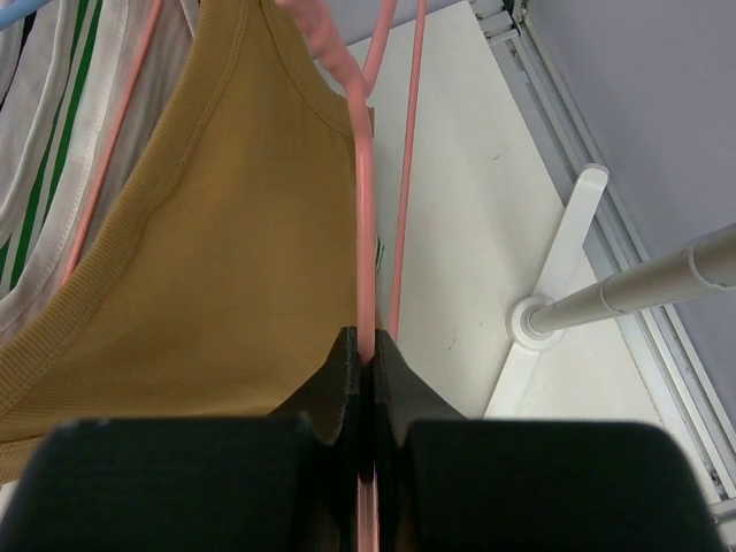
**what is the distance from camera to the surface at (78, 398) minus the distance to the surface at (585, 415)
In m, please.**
-0.276 metres

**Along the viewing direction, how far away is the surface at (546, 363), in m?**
0.485 metres

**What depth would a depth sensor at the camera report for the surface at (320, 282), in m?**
0.366 metres

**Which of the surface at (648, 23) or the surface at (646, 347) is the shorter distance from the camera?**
the surface at (648, 23)

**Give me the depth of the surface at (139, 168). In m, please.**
0.200 metres

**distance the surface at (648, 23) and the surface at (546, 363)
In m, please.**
0.335 metres

